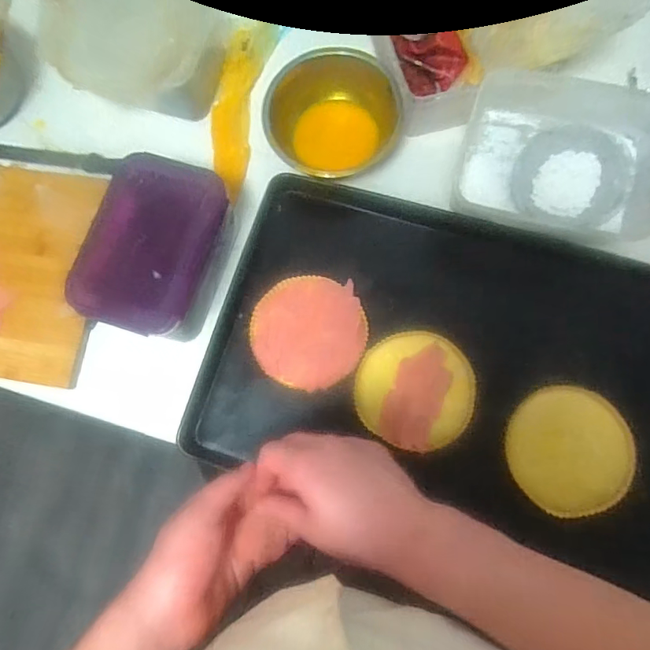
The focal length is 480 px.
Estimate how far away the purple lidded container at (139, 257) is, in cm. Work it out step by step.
Edge pixels: (183, 162), (124, 330)
Real span ≈ 23.4 cm
Span in pixels = sqrt((183 - 124)^2 + (330 - 162)^2) = 178 px
Distance = focal length * real span / span in pixels = 480 * 23.4 / 178 = 63.1 cm
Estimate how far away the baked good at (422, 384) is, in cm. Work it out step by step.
Edge pixels: (353, 391), (476, 391)
Real span ≈ 15.5 cm
Span in pixels = 476 - 353 = 123 px
Distance = focal length * real span / span in pixels = 480 * 15.5 / 123 = 60.5 cm
